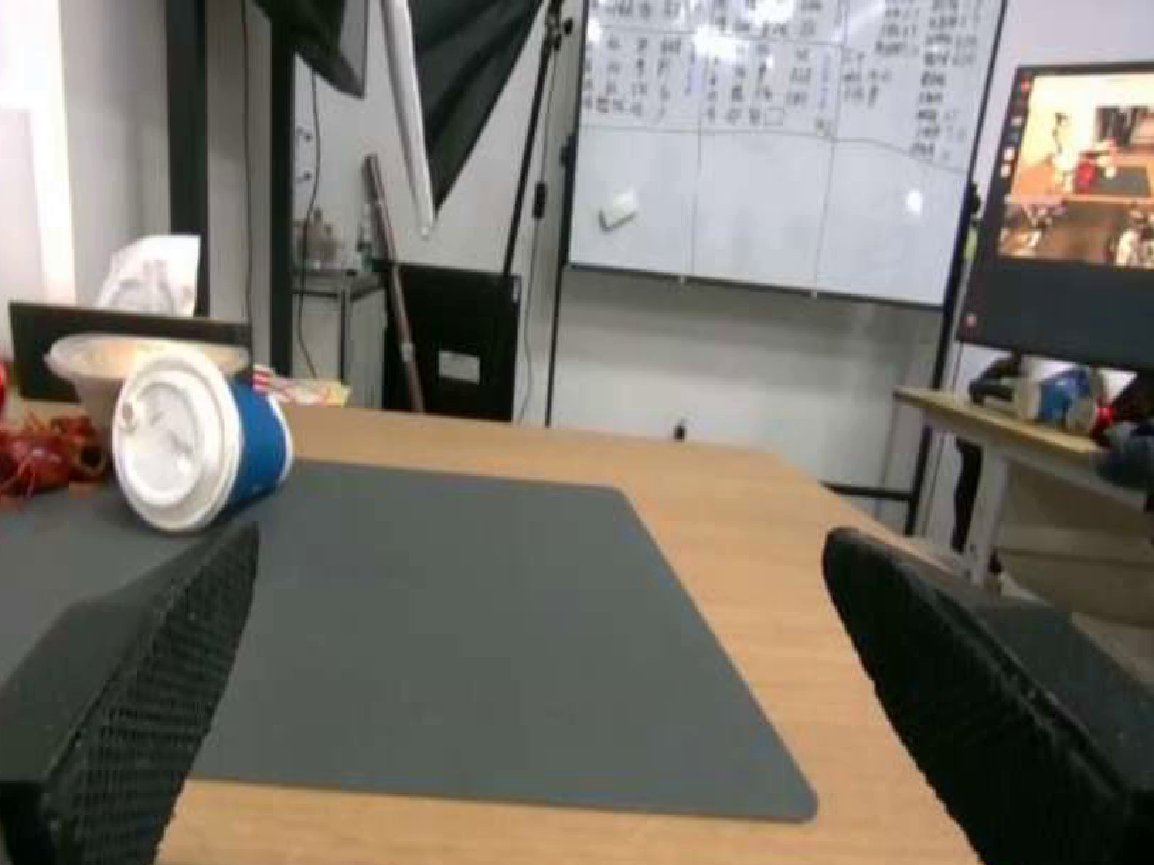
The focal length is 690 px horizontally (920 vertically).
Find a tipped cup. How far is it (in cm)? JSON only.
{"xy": [201, 443], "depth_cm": 42.7}
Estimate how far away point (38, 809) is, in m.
0.061
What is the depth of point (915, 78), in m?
2.422
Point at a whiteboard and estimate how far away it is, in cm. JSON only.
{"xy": [773, 142], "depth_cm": 245.5}
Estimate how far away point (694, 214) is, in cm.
251.5
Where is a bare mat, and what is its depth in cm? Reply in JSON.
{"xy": [433, 637], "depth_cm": 35.6}
